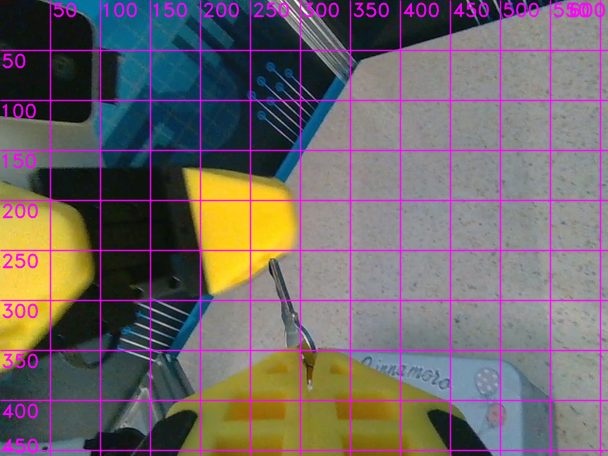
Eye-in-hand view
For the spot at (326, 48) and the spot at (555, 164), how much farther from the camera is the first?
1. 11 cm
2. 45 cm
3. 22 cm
2
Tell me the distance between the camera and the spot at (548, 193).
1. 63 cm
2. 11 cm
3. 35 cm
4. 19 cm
3
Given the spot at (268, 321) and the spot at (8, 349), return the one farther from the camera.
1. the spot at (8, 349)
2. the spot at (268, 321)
2
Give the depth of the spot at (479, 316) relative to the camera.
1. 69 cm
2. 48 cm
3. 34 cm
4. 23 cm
3
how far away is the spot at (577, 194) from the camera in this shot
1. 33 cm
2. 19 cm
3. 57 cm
1
